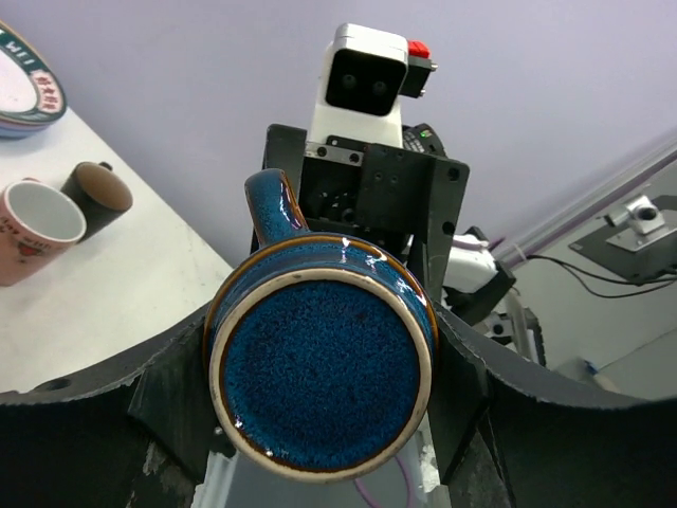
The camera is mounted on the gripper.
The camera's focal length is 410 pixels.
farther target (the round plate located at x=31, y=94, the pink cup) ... round plate
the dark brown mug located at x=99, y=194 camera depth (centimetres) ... 44.9
